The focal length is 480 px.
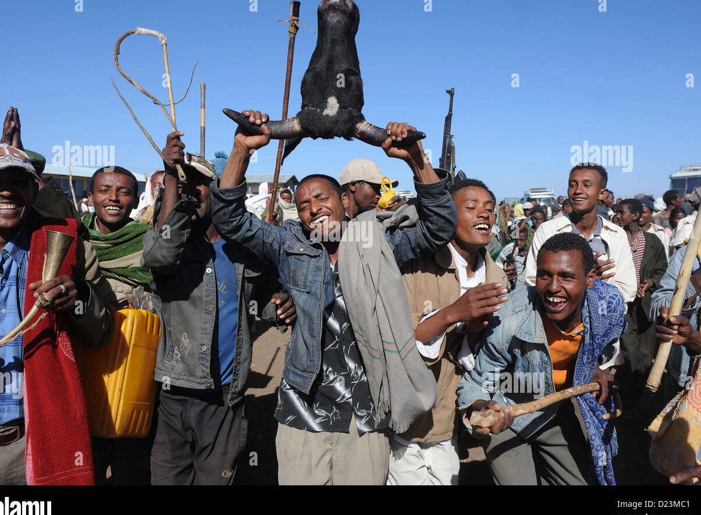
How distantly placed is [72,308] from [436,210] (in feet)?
6.26

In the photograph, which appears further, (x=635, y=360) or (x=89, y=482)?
(x=635, y=360)

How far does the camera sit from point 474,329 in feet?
8.91

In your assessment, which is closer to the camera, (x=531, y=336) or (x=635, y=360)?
(x=531, y=336)

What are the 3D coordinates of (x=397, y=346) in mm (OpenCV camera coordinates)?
(236, 453, 2438)

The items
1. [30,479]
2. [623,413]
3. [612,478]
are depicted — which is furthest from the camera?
[623,413]

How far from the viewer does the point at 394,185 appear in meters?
5.98

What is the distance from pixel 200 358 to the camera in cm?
267

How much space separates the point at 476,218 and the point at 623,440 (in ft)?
10.4

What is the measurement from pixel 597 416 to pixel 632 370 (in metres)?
3.30

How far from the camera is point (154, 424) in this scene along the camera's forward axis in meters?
3.24

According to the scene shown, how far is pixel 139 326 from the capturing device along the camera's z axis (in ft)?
9.11

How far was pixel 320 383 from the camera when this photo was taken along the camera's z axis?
8.29 feet

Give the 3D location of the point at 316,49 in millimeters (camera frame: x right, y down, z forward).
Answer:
(-176, -1060, 2446)

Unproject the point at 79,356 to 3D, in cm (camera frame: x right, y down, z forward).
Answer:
(-152, 56, 266)

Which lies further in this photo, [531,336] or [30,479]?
[531,336]

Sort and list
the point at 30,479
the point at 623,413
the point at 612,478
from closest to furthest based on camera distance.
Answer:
the point at 30,479 → the point at 612,478 → the point at 623,413

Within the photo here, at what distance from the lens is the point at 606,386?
103 inches

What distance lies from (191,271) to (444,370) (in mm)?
1603

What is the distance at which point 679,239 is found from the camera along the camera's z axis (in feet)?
16.1

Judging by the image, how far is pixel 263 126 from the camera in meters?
2.42

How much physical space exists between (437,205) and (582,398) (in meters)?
1.33

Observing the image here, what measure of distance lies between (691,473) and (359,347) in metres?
1.53
